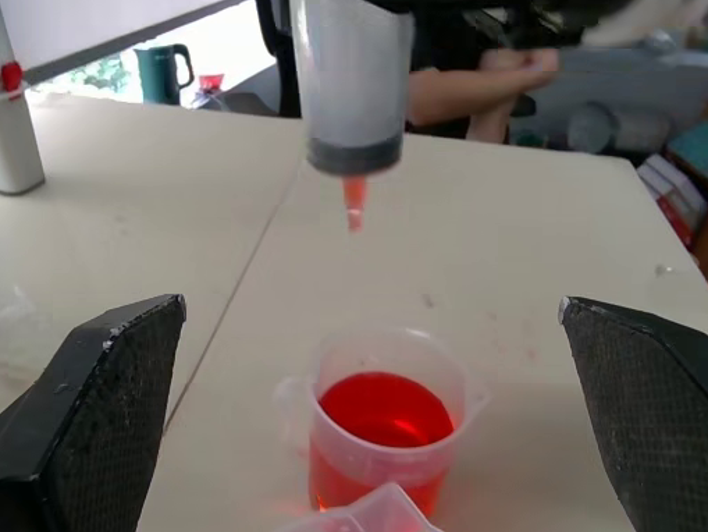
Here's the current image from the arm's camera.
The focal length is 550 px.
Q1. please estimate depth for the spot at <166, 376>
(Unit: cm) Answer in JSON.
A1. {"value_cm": 8.7}

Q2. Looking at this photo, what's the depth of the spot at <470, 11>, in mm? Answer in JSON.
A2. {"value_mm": 167}

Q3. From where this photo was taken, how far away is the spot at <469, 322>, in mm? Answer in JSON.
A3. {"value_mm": 411}

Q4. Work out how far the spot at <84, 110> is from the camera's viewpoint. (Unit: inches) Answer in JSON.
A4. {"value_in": 26.8}

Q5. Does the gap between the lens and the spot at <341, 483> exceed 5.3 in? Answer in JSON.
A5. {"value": true}

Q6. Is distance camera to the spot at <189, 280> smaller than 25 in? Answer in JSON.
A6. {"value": true}

